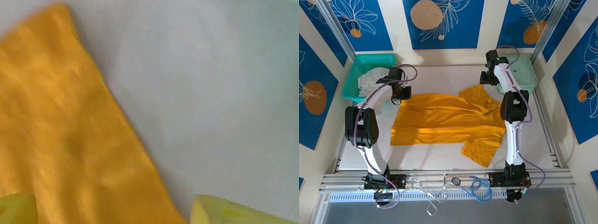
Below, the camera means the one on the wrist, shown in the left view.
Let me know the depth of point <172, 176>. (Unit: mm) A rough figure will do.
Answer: 169 mm
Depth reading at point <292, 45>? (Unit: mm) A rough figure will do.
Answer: 157 mm
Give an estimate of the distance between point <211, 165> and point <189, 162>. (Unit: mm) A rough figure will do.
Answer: 10 mm
